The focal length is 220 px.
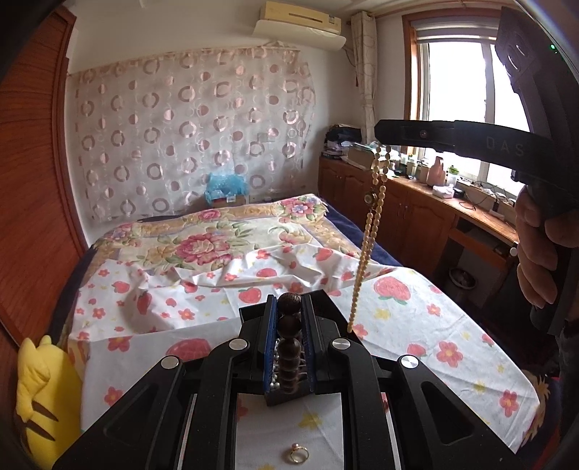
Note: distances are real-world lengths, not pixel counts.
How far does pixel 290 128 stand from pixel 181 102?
40.51 inches

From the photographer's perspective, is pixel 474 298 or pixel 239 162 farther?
pixel 239 162

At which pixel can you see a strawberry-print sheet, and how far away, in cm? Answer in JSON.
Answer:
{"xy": [415, 325], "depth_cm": 32.5}

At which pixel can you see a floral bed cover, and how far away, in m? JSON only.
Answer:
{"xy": [203, 238], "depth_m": 1.102}

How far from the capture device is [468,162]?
48.63 inches

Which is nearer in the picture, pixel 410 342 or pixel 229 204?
pixel 410 342

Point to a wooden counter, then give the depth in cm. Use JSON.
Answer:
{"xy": [434, 216], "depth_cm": 117.3}

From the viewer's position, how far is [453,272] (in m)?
1.344

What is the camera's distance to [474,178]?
1.210 m

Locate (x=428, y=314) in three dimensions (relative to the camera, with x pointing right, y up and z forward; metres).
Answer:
(0.262, -0.129, 0.345)

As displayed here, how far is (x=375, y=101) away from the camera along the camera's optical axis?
1.729 meters

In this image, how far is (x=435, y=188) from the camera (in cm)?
116.0

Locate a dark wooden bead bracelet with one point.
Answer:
(289, 347)

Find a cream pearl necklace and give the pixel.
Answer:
[374,213]

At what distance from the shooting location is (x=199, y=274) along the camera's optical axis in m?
0.838

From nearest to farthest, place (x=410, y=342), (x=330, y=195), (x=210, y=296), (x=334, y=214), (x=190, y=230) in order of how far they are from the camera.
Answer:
(x=410, y=342) < (x=210, y=296) < (x=190, y=230) < (x=334, y=214) < (x=330, y=195)

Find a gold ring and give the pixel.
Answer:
(298, 453)

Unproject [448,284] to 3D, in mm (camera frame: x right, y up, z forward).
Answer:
(1180, -284, 1321)

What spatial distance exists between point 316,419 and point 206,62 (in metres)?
2.195

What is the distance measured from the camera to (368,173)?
163.2 centimetres

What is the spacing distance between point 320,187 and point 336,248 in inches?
55.36

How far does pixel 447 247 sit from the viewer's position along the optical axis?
1161 millimetres

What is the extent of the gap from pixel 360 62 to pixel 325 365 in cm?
241.7
